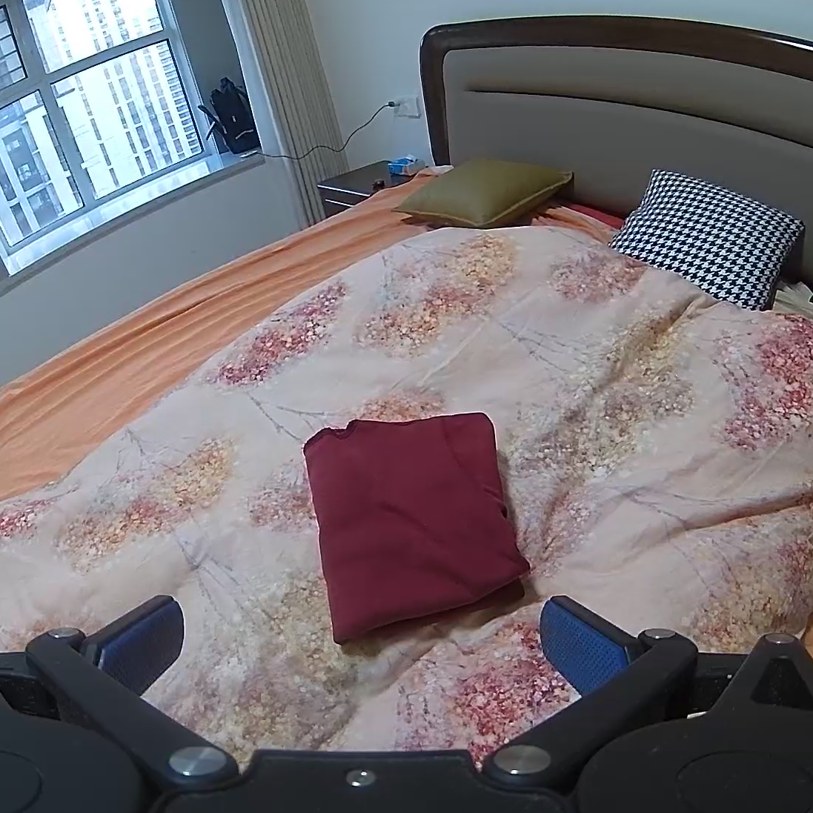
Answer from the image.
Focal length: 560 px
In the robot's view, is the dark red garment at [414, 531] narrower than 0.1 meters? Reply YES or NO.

NO

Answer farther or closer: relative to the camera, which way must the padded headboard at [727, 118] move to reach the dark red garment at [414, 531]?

Closer

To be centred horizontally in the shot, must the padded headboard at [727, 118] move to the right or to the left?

Left

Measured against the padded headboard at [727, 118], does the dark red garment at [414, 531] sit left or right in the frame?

Left

